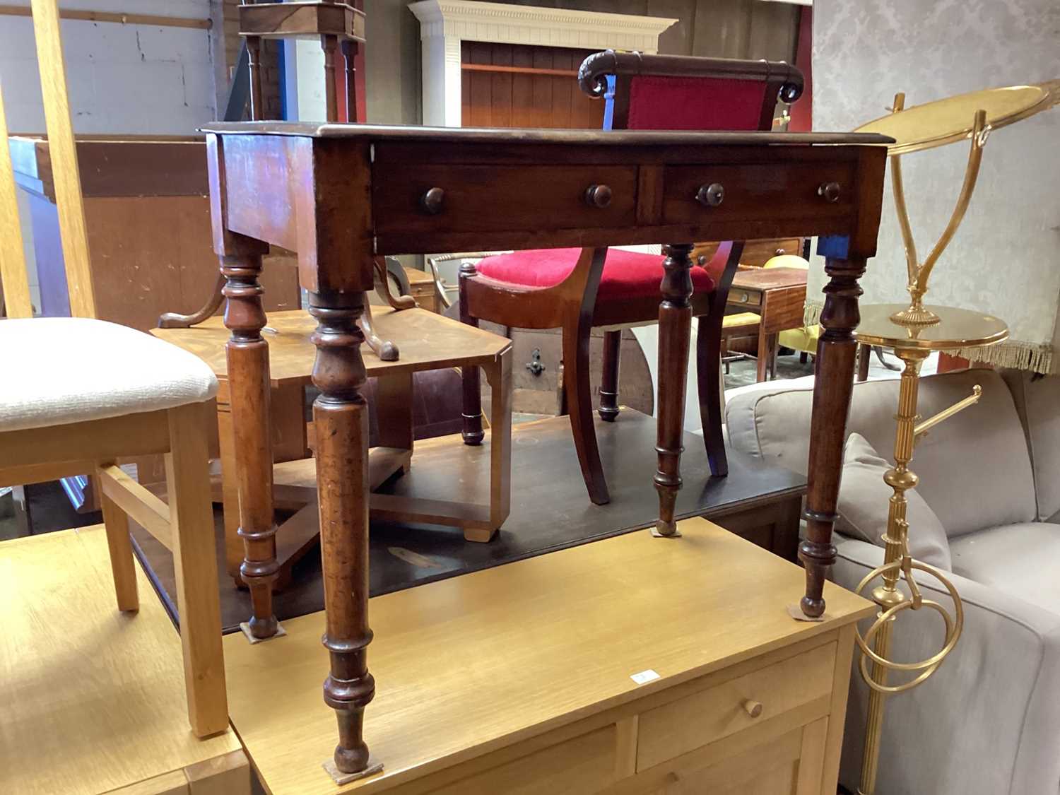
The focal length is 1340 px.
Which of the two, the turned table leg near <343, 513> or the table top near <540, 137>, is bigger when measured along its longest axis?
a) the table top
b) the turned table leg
a
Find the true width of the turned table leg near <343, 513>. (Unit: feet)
0.2 ft
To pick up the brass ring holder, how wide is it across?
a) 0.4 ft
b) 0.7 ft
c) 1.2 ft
b
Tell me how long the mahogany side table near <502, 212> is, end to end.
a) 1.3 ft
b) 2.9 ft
b
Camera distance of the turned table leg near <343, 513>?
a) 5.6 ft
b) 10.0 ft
a
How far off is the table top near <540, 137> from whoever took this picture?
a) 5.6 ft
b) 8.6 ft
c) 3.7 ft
a
